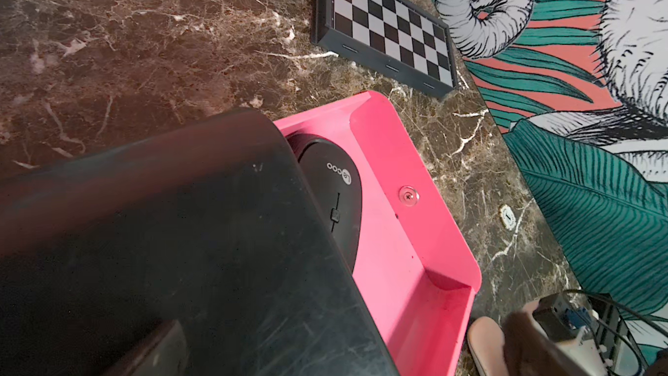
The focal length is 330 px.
Give the straight-line distance between the chessboard case at pixel <329, 37> and the tool tip. Give it in cm.
approximately 37.5 cm
Give the straight-line distance between the checkerboard at pixel <371, 27> and the tool tip. Give it in cm.
approximately 42.0 cm
